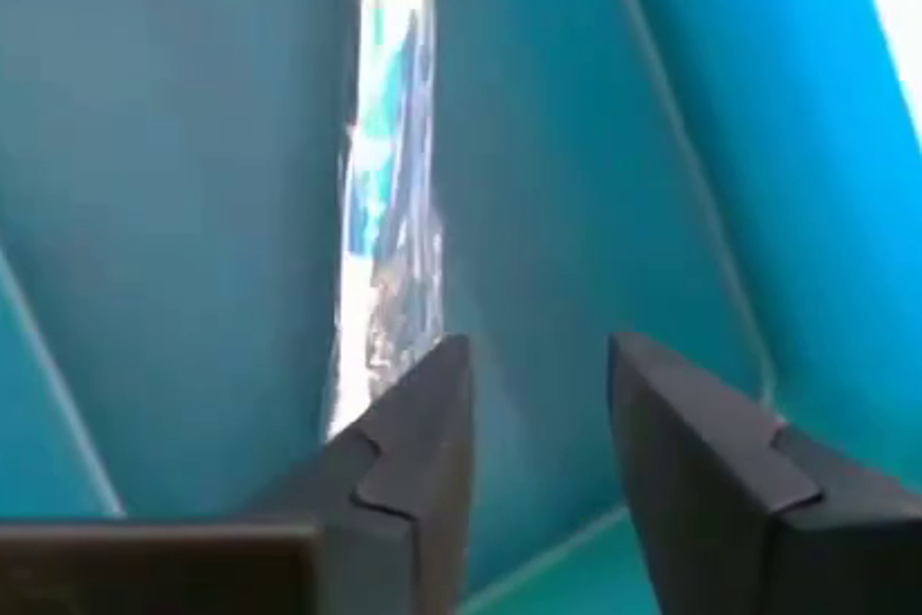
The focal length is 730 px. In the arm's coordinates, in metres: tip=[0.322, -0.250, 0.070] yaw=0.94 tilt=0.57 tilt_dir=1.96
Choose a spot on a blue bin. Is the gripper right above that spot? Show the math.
Blue bin: pixel (52, 1)
Where the gripper would land: (433, 343)
Error right in the image ≈ -0.086 m
Error up in the image ≈ 0.072 m
Image right, in the arm's axes = (cos(yaw), sin(yaw)) = (cos(0.94), sin(0.94)) = (0.590, 0.808)
Image up, in the arm's axes = (-sin(yaw), cos(yaw)) = (-0.808, 0.590)
Move = error right × image right + error up × image up = -0.086 × (0.590, 0.808) + 0.072 × (-0.808, 0.590) = (-0.109, -0.027) m
New position = tip + move = (0.322, -0.250) + (-0.109, -0.027) = (0.213, -0.277) m
Distance to move = √((-0.109)² + (-0.027)²) = 0.112 m
Lined up (within 0.02 m)? 0.112 ≥ 0.02, so no
